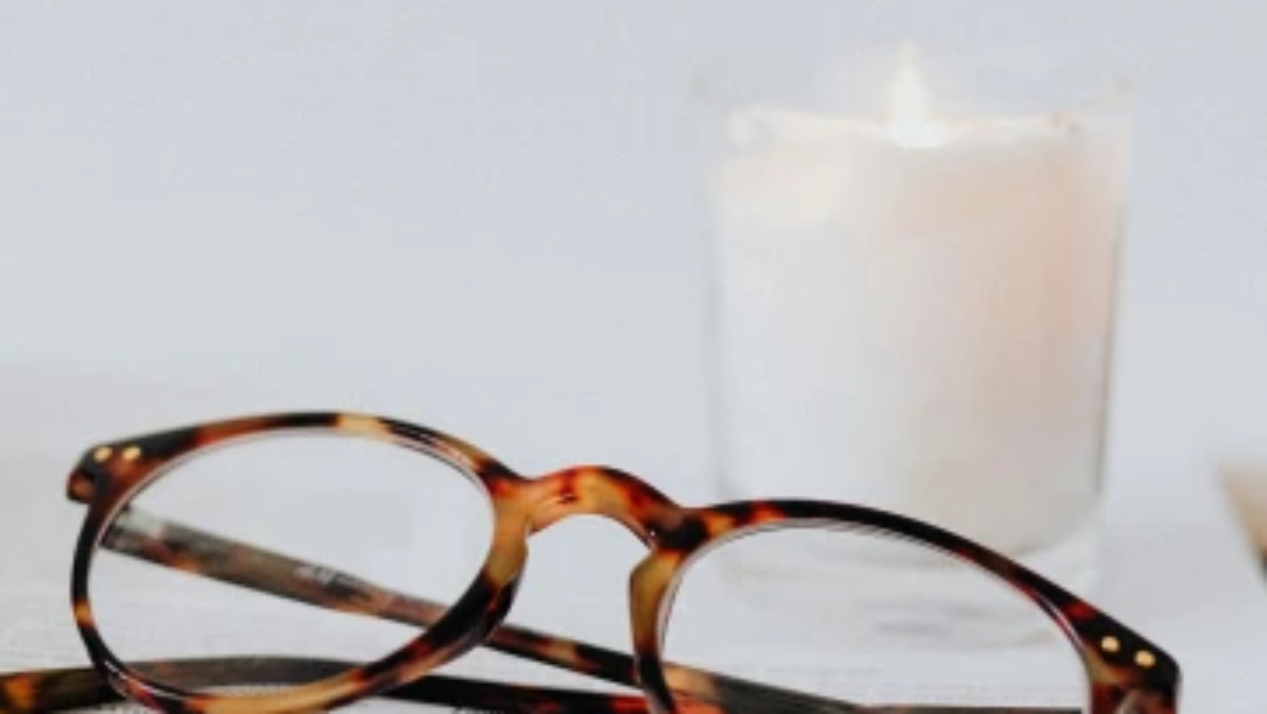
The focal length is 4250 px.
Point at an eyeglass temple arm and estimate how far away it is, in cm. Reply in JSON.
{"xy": [708, 694], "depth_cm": 53.9}
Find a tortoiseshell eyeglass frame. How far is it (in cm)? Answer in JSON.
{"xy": [649, 663], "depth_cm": 52.7}
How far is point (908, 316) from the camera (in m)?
0.584
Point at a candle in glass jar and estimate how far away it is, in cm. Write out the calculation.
Pixel: (922, 309)
Endpoints: (838, 113), (1041, 561)
Size in the image = sqrt((1041 - 838)**2 + (561 - 113)**2) = 492 px
Actual size ~ 6.8 cm
Distance = focal length * actual size / size in the image = 4250 * 6.8 / 492 = 58.7 cm
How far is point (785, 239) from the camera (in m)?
0.589
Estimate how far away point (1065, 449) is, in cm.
59.1
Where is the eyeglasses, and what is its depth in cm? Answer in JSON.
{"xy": [701, 663], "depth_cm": 56.8}
